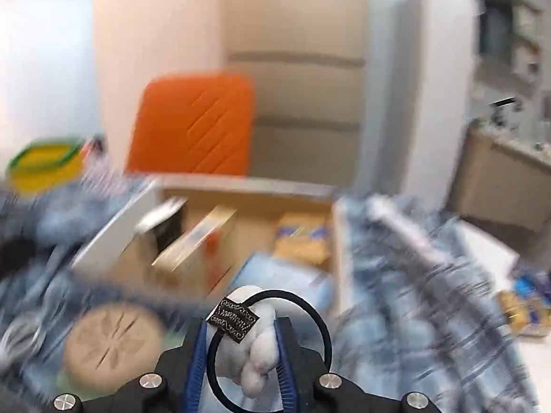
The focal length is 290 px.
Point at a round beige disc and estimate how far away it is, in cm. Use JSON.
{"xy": [112, 346], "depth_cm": 19.2}
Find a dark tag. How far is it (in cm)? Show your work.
Position in the image: (233, 319)
Edge pixels: (223, 332), (242, 305)
Size in the image = sqrt((242 - 223)^2 + (332 - 305)^2) = 33 px
Physical size: about 1.3 cm
Depth = focal length * physical size / size in the image = 290 * 1.3 / 33 = 11.4 cm
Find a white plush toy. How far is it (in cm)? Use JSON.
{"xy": [246, 361], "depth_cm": 11.2}
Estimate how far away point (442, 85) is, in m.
0.80
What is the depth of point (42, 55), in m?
1.89
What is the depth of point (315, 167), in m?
1.06
